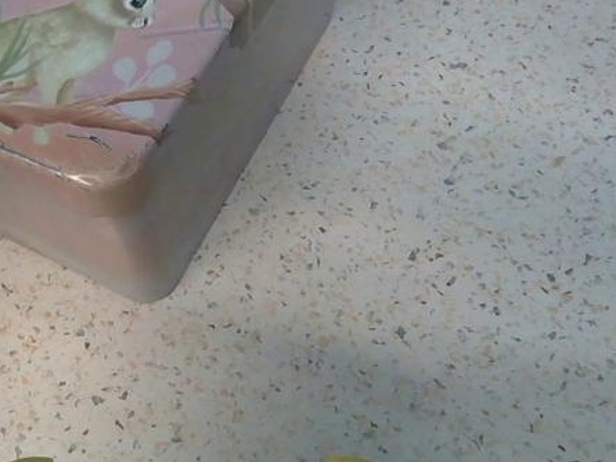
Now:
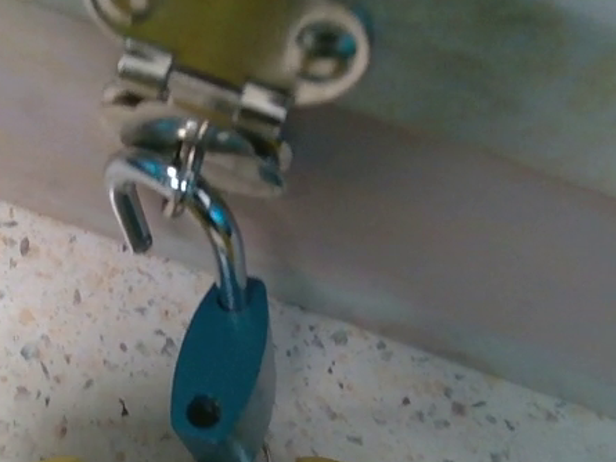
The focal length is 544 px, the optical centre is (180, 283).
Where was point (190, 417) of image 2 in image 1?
moved
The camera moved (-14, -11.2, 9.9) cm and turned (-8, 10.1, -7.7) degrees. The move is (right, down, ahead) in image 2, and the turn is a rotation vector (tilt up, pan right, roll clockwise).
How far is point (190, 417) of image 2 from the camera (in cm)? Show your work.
Match in image 1: it moved, so can't triangulate
Depth by eye ~ 7.3 cm
